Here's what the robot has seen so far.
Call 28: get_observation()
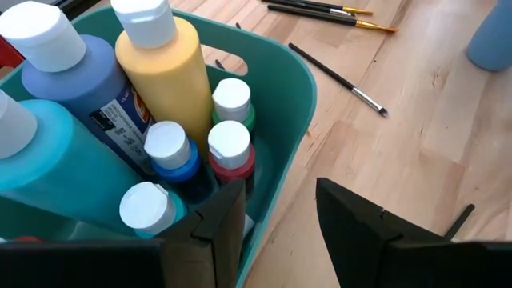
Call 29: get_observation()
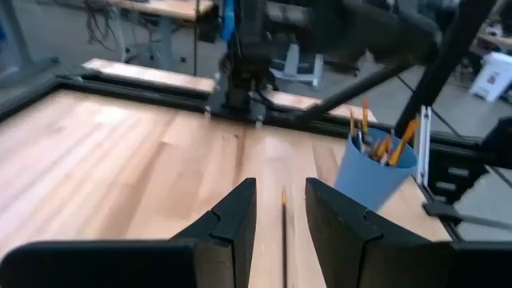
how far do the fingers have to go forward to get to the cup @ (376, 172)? ~16.9 cm
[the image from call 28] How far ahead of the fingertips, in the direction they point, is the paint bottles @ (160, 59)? ~5.5 cm
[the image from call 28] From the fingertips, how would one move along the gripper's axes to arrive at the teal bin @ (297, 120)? Right 1.8 cm, up 0.9 cm, forward 8.6 cm
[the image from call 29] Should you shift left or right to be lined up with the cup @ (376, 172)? Right
